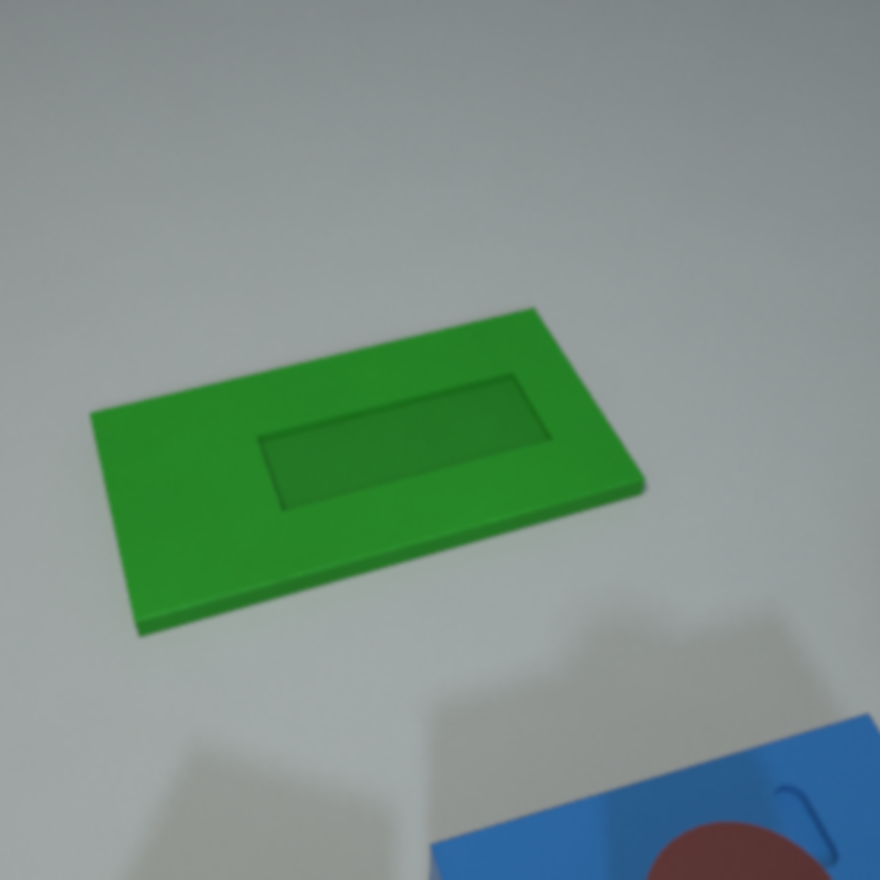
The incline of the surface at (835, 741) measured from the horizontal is 0°.
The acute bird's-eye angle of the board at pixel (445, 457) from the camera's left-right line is 20°.
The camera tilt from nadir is 43°.
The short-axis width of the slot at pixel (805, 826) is 0.3 inches.
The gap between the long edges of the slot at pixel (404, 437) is 1.2 inches.
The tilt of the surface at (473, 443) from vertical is 89°.
